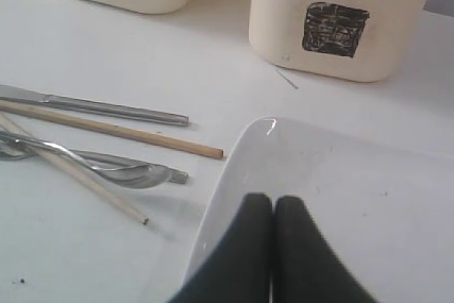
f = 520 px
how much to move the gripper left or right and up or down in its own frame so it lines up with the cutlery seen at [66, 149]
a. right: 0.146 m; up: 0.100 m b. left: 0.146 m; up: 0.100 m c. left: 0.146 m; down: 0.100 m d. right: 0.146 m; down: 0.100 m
c
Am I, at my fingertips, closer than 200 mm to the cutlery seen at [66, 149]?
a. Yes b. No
b
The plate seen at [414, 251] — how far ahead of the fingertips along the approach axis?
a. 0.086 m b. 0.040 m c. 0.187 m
c
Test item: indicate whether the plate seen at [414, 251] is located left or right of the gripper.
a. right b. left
a
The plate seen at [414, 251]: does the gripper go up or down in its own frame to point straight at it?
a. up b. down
b
